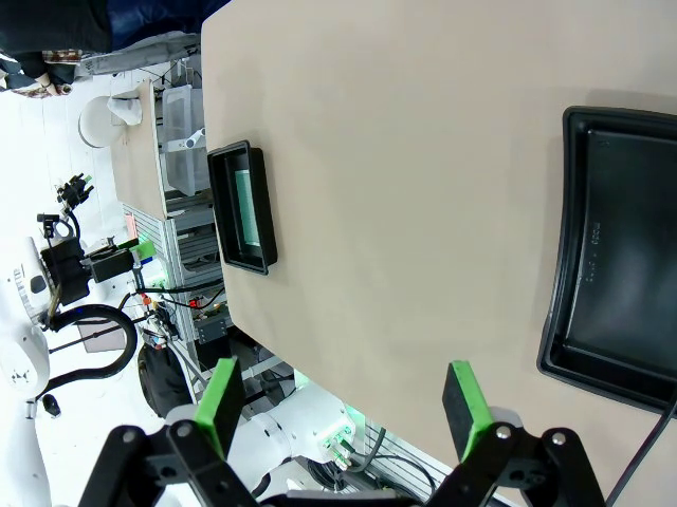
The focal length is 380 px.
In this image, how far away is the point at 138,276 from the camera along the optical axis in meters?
1.508

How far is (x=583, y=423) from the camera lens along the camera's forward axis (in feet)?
0.838

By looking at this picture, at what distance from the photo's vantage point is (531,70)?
224 millimetres

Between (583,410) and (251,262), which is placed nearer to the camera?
(583,410)

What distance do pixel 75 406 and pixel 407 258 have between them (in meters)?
3.272

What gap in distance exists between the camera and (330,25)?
351mm

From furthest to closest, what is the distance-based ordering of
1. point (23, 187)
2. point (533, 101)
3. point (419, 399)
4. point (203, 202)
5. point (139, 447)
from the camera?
1. point (23, 187)
2. point (203, 202)
3. point (419, 399)
4. point (533, 101)
5. point (139, 447)

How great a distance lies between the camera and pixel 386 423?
0.459 metres

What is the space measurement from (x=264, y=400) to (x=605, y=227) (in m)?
3.088

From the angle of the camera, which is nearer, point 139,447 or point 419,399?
point 139,447

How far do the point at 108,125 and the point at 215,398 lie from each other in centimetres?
185.2

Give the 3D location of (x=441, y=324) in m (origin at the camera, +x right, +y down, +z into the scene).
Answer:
(0.100, 0.059, 0.354)

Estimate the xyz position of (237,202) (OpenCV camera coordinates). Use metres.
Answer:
(-0.164, -0.100, 0.595)

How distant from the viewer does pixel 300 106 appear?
0.421 m

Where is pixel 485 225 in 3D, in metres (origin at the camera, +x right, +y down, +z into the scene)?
(0.120, -0.031, 0.293)

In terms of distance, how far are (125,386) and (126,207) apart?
5.296ft

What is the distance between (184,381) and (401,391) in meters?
1.547

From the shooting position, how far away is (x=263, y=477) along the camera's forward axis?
664 mm

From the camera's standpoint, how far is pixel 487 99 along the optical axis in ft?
0.850

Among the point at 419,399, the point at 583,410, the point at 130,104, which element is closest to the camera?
the point at 583,410

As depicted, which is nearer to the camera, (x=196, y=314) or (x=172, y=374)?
(x=172, y=374)

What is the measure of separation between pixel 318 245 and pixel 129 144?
65.78 inches

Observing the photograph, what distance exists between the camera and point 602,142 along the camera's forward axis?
201 mm
